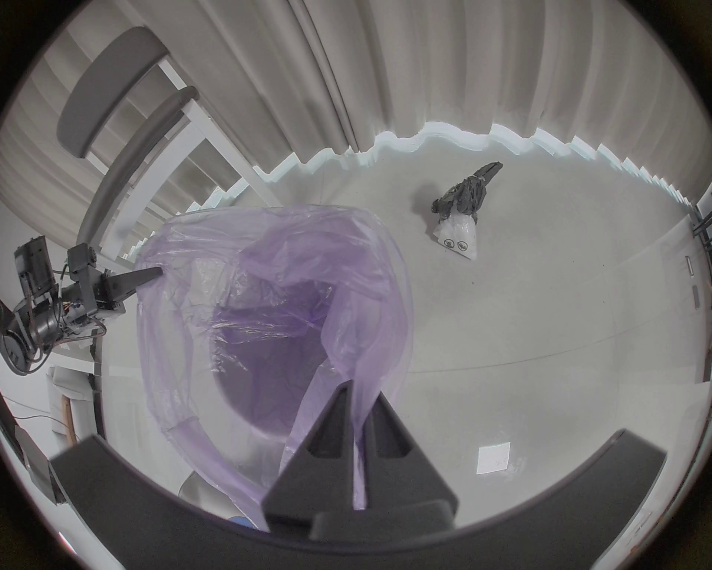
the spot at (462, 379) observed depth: 32.7 centimetres
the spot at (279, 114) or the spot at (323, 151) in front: the spot at (279, 114)
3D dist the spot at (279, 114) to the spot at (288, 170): 23.7 centimetres
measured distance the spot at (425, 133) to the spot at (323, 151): 39.0 centimetres
